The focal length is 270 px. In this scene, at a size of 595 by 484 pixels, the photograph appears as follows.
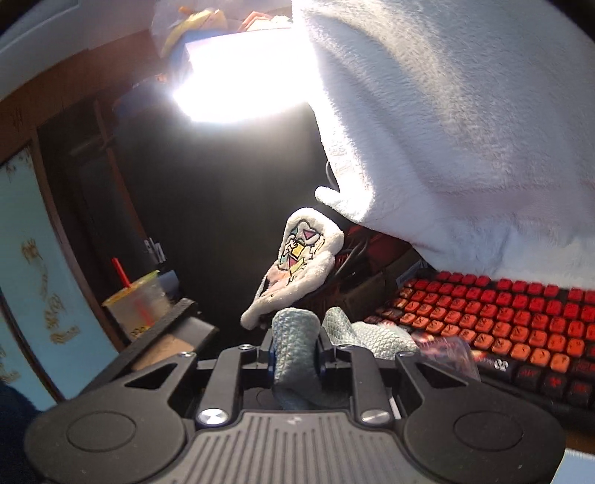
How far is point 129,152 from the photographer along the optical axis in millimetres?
332

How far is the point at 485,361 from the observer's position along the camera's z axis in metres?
0.165

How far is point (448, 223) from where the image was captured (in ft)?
0.977

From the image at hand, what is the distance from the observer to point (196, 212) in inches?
15.37

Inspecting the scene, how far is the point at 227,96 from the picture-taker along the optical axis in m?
0.370

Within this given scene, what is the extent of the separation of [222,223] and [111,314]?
0.211 m

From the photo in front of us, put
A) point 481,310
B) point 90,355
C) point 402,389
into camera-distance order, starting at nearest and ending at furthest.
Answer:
point 402,389, point 481,310, point 90,355

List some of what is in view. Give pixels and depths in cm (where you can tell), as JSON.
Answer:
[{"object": "red keyboard", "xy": [521, 317], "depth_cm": 17.4}, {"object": "grey-blue cloth", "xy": [296, 354], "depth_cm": 9.6}, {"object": "red straw", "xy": [121, 273]}, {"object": "white fluffy towel", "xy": [465, 130], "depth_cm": 20.0}]

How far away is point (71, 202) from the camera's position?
4.709ft

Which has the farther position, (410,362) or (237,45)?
(237,45)

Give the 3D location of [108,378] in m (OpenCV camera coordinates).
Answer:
(-0.081, 0.047, 0.094)

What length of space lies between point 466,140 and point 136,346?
30.5 centimetres

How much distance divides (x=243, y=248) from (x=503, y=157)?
14.47 inches

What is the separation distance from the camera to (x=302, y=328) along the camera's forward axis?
103 millimetres

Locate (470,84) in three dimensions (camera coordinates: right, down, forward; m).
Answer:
(0.153, -0.162, 0.163)

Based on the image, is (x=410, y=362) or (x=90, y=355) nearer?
(x=410, y=362)

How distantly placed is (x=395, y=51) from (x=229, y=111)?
0.275m

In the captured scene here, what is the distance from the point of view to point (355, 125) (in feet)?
0.914
